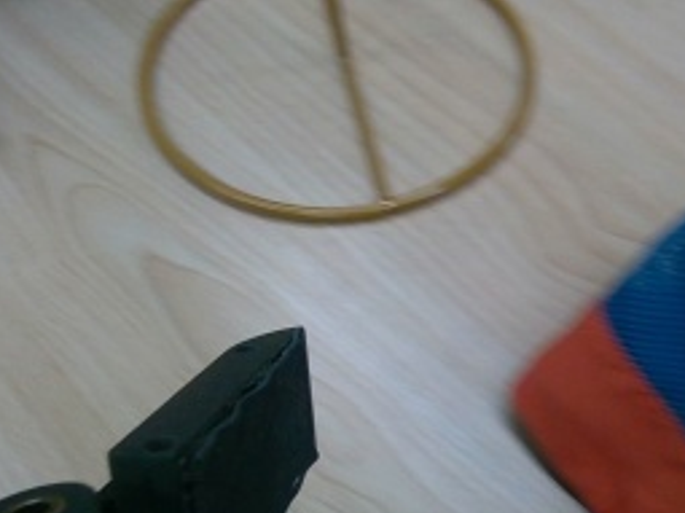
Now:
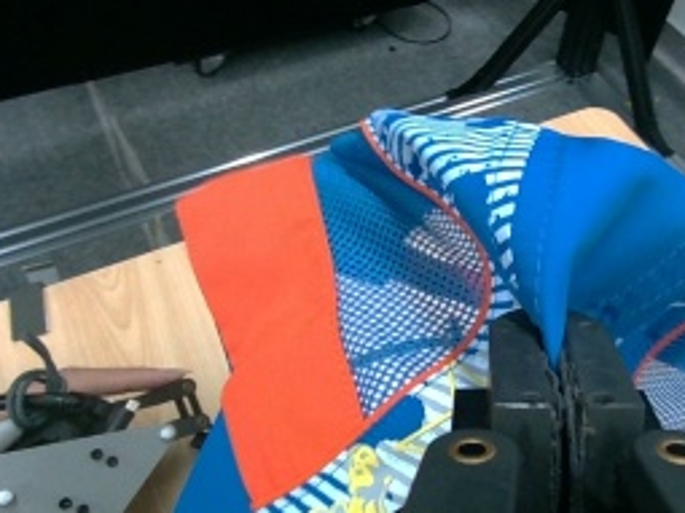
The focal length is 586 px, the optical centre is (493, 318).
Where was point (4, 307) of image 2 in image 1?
out of view
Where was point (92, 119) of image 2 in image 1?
out of view
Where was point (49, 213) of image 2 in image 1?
out of view
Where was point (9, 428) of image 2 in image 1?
out of view
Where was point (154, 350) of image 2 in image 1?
out of view
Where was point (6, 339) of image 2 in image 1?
out of view
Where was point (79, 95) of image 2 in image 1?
out of view
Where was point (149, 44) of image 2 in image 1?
out of view
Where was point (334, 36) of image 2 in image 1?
out of view
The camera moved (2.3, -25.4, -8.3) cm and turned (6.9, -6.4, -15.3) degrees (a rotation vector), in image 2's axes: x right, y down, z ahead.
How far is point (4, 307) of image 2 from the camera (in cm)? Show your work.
Same point in image 1: out of view, so can't triangulate
Depth by eye ≈ 41.3 cm
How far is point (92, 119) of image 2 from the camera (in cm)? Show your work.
Same point in image 1: out of view, so can't triangulate
Depth by eye ≈ 132.9 cm
